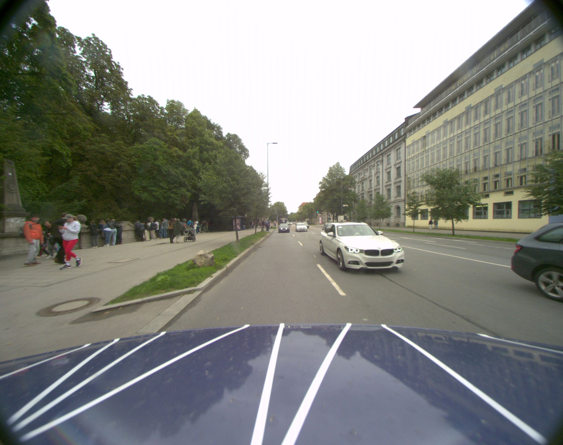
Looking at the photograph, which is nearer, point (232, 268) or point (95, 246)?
point (232, 268)

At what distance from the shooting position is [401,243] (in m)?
13.2

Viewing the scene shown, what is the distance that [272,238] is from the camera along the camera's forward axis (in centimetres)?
2008

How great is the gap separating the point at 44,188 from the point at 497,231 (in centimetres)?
2363

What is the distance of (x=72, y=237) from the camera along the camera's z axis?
6.23 m

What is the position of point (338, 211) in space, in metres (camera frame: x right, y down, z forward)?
(16.45, -3.98, 58.67)

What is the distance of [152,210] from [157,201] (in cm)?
367

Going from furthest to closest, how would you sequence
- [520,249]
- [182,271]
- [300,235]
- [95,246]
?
[300,235] → [95,246] → [182,271] → [520,249]

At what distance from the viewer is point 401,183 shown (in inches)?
1687

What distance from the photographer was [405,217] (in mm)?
41412

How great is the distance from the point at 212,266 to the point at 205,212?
31.7 meters

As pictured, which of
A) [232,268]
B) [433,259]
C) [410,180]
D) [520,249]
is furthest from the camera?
[410,180]

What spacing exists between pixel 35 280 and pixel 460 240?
78.4ft

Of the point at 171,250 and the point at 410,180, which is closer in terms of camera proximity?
the point at 171,250

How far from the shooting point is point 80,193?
18.7 metres

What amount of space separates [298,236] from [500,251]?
17968 mm

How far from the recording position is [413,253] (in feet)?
30.8

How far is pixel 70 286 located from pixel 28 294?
2.18 ft

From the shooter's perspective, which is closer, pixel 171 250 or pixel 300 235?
pixel 171 250

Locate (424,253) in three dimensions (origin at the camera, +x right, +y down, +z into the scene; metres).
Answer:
(6.64, 1.33, 9.22)

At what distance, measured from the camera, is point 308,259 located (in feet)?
27.7

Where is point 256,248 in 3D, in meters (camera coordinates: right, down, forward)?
(-1.69, 1.57, 12.99)

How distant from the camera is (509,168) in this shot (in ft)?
72.7
